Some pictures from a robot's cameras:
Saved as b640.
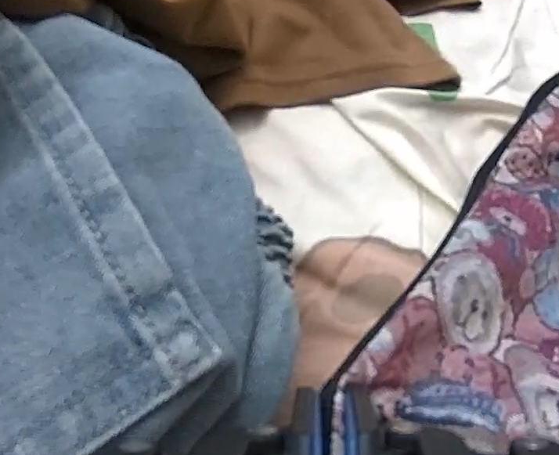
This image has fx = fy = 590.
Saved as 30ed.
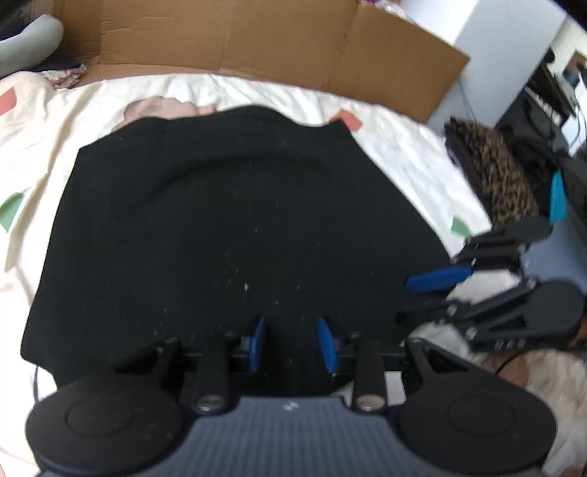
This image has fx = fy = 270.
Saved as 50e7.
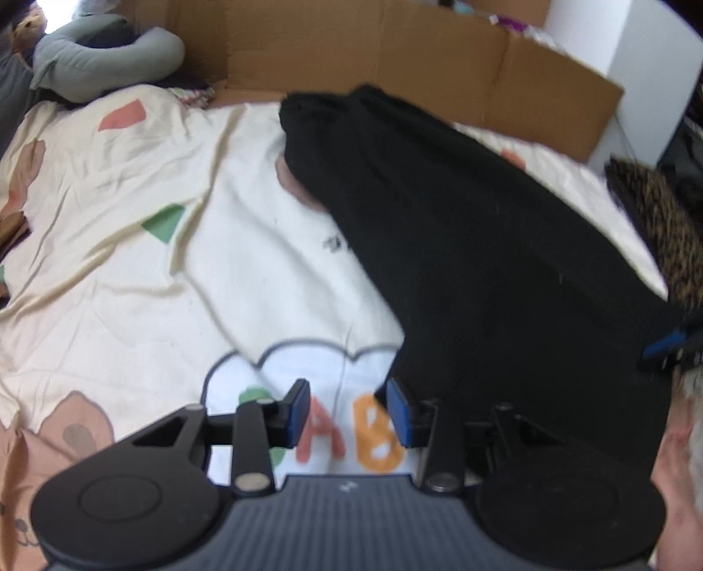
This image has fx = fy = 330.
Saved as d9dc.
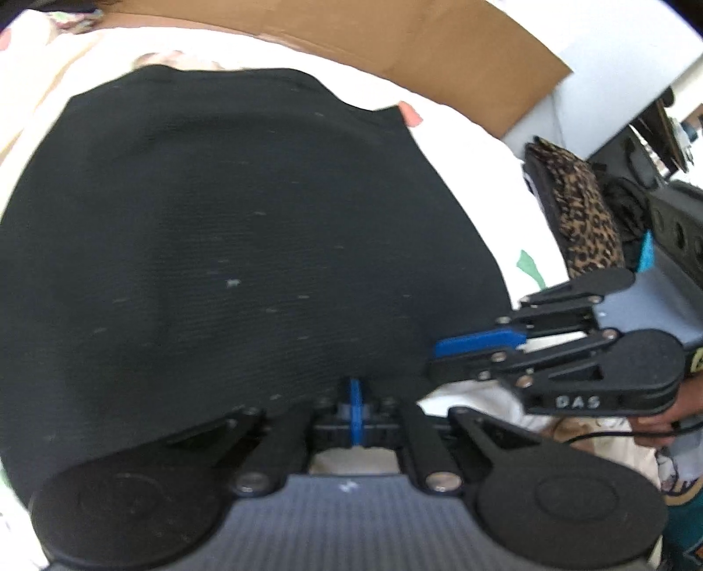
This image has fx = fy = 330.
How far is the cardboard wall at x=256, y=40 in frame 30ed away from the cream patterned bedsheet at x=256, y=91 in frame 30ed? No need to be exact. That's roughly 144 millimetres.
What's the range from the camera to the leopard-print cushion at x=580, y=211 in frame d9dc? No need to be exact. Looks like 339 millimetres.
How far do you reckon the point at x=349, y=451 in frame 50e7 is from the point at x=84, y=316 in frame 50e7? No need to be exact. Roughly 213 millimetres in a straight line.
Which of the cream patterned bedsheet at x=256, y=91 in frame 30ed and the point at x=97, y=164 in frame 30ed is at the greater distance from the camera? It's the cream patterned bedsheet at x=256, y=91 in frame 30ed.
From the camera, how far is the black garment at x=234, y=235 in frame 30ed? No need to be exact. That's 180 millimetres.
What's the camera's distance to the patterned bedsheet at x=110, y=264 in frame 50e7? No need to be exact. I'd estimate 207 millimetres.
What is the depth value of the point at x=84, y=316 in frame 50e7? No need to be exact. Looks like 181 millimetres.
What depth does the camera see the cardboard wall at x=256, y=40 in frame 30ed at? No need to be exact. About 369 millimetres.
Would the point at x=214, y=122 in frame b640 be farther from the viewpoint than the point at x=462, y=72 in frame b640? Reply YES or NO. NO.
